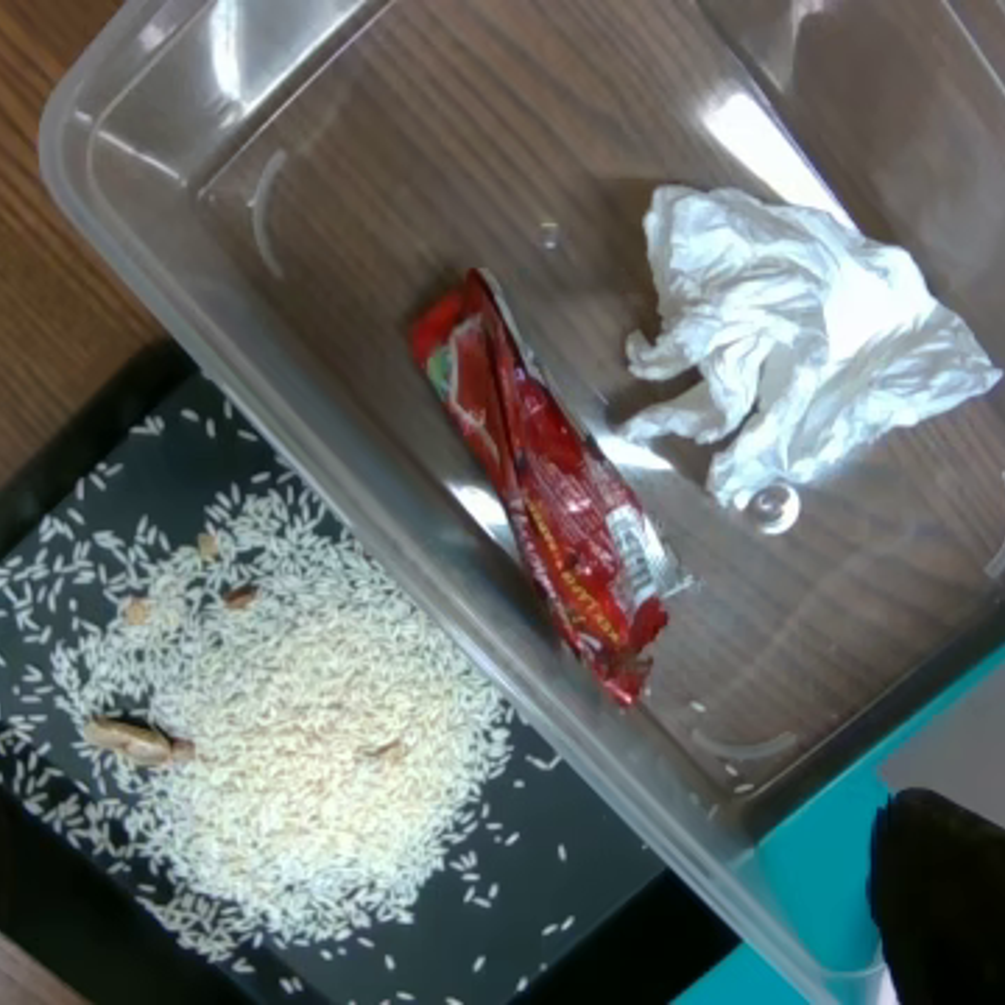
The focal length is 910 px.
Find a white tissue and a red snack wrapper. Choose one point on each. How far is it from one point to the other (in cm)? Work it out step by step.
White tissue: at (822, 344), depth ~ 24.6 cm
Red snack wrapper: at (598, 562), depth ~ 28.3 cm
Offset across the image ~ 8.2 cm
Depth offset = 28.3 - 24.6 = 3.7 cm
Total distance = sqrt(offset across the image**2 + depth offset**2) = sqrt(8.2**2 + 3.7**2) = 9.0 cm
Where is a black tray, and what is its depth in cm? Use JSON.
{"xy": [637, 958], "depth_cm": 32.9}
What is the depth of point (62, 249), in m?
0.282
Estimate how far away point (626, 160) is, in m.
0.287
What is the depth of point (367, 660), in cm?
31.2
